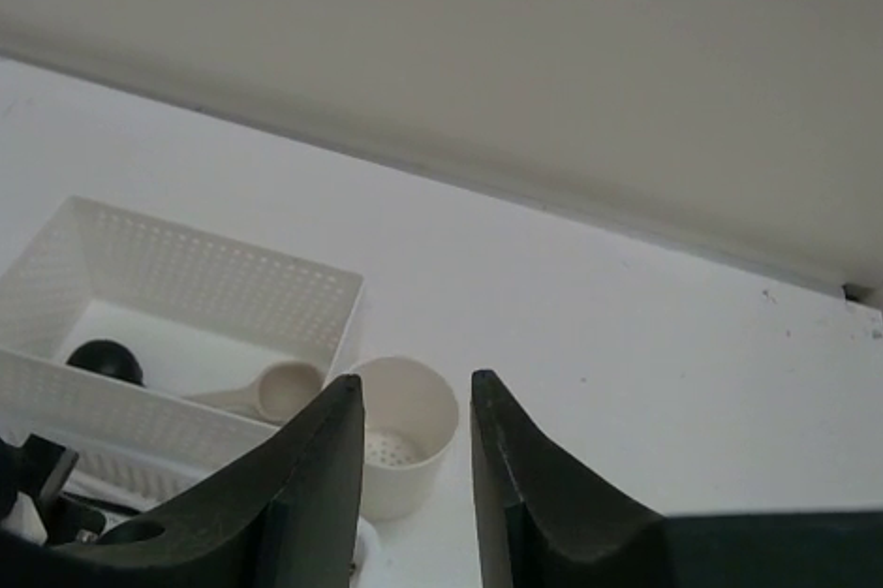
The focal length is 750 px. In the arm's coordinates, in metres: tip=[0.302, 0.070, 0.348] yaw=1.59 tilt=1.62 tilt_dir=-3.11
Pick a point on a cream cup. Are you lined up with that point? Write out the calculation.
Cream cup: pixel (402, 434)
Going straight down, the gripper lands: below the image
Error right in the image ≈ 0.028 m
Error up in the image ≈ 0.184 m
Image right, in the arm's axes = (cos(yaw), sin(yaw)) = (cos(1.59), sin(1.59)) = (-0.019, 1.000)
Image up, in the arm's axes = (-sin(yaw), cos(yaw)) = (-1.000, -0.019)
Move = error right * image right + error up * image up = 0.028 * (-0.019, 1.000) + 0.184 * (-1.000, -0.019) = (-0.185, 0.025) m
Target = tip + move = (0.302, 0.070) + (-0.185, 0.025) = (0.117, 0.095) m
Distance to move = sqrt((-0.185)^2 + 0.025^2) = 0.187 m
Lined up (within 0.02 m)? 0.187 >= 0.02, so no
